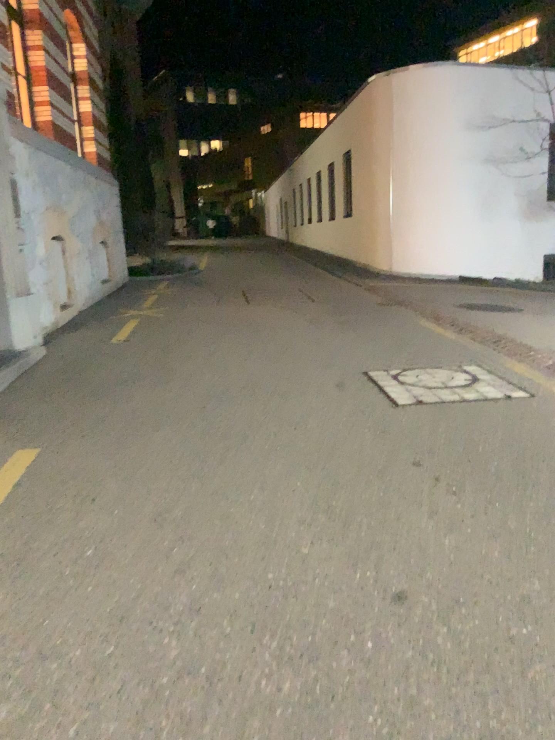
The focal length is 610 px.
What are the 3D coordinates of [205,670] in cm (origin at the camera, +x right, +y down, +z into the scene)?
(-23, 99, 198)

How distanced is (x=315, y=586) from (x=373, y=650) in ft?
1.28

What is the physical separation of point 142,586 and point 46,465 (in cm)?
156

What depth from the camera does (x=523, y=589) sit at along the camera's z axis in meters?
2.39

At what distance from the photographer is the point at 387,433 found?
4.14 meters

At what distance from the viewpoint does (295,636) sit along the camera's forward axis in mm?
2150

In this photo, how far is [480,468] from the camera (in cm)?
352

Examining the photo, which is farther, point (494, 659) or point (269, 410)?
point (269, 410)

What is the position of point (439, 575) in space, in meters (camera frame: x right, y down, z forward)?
(0.66, 0.87, 2.49)

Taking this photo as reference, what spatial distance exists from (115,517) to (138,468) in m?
0.64

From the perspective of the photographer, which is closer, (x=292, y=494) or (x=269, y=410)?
(x=292, y=494)

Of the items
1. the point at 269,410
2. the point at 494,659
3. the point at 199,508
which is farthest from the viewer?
the point at 269,410

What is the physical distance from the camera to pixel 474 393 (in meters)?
4.71

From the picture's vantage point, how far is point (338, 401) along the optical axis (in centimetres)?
480

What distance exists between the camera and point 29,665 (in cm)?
205

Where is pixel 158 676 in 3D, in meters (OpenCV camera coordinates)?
(-0.37, 1.00, 1.96)

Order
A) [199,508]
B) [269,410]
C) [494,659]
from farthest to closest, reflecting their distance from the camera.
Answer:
[269,410] > [199,508] > [494,659]

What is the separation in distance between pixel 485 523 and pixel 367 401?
6.42 feet

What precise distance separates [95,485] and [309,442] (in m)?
1.37

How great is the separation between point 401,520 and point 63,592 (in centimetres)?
154

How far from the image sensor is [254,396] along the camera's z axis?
16.4 ft

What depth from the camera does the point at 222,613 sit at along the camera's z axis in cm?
228
